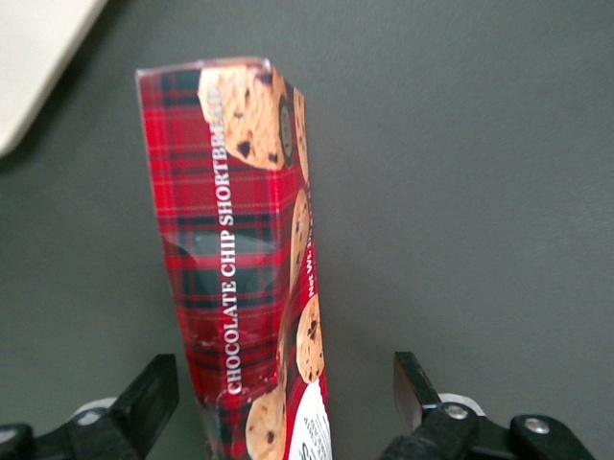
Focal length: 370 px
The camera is 0.195 m above the table.
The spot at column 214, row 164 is 0.086 m above the table.
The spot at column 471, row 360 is 0.000 m above the table.
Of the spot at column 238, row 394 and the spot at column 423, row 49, the spot at column 423, row 49 is lower.
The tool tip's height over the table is 0.045 m.
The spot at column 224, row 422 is 0.091 m above the table.
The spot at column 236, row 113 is 0.086 m above the table.
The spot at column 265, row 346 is 0.086 m above the table.
